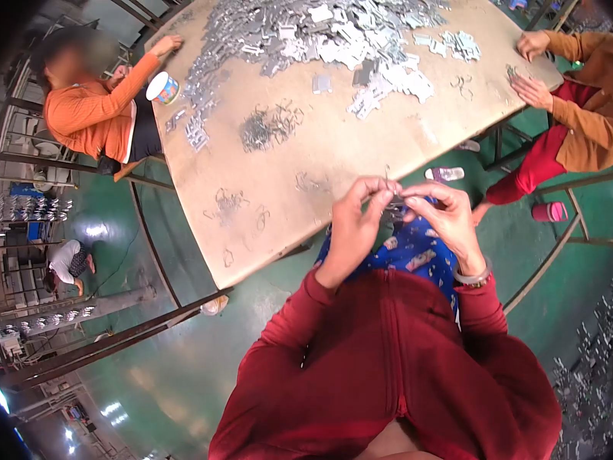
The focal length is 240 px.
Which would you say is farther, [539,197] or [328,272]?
[539,197]

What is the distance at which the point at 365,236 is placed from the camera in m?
0.269

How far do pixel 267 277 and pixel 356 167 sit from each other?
999 millimetres

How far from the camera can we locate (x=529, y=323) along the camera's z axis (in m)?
0.971

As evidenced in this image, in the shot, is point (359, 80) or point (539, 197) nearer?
point (359, 80)

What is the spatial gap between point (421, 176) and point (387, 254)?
78.6 centimetres

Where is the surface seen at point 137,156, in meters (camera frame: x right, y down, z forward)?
(-0.696, -0.303, 0.747)

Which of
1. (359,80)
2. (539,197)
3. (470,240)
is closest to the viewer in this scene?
(470,240)

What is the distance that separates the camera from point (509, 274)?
39.05 inches

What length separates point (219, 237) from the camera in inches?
19.95

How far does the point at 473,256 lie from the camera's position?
25.0cm

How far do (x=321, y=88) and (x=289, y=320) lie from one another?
1.523 feet

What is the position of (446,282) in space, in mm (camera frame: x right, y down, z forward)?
(289, 109, 419)

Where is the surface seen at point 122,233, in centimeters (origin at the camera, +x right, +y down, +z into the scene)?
(-168.9, 2.2, 167.0)

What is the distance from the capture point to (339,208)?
27.0 centimetres

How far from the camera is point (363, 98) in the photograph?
42.4 cm

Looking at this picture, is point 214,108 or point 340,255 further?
point 214,108

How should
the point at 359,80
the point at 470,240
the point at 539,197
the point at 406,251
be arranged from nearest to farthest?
the point at 470,240 < the point at 359,80 < the point at 406,251 < the point at 539,197

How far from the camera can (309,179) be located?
456mm

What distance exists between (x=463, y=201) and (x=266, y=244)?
36.8cm

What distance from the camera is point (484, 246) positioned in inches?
40.24

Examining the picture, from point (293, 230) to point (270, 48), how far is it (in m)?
0.477

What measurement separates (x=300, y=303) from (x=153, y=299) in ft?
5.848
